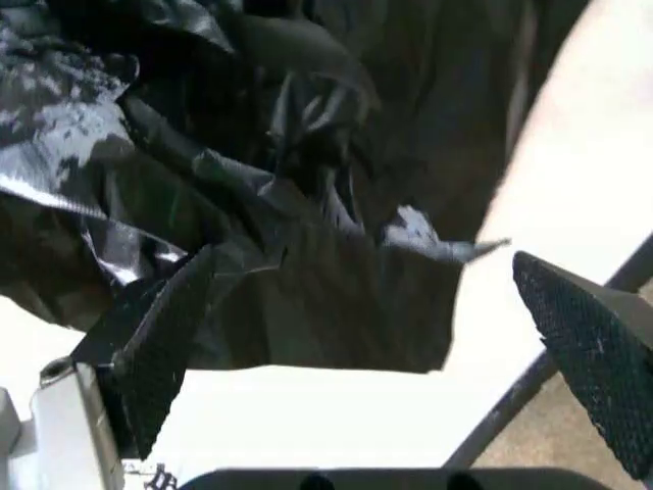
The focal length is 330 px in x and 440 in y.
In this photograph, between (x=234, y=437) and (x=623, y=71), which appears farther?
(x=234, y=437)

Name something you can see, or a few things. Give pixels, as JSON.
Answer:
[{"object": "black bag", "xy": [305, 295]}]

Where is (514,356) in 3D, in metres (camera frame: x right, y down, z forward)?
(0.302, 0.130, 0.508)

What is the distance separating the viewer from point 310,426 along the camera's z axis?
0.55 m

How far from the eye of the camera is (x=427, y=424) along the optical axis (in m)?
0.59

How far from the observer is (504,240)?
37.2 centimetres

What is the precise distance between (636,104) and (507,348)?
287mm

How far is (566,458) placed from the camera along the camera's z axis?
0.50 metres

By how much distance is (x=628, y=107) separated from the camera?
0.992 ft

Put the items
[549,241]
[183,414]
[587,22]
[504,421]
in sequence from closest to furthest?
[587,22] → [549,241] → [183,414] → [504,421]

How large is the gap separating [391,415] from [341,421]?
86 millimetres

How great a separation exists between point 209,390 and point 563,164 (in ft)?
1.55

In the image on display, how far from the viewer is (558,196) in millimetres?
349

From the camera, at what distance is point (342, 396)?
50.8 cm

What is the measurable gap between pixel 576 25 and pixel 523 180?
0.364 ft

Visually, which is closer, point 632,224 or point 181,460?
point 632,224

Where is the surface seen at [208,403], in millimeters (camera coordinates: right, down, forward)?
(-164, 173, 480)

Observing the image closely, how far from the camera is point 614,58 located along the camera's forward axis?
27.5 cm
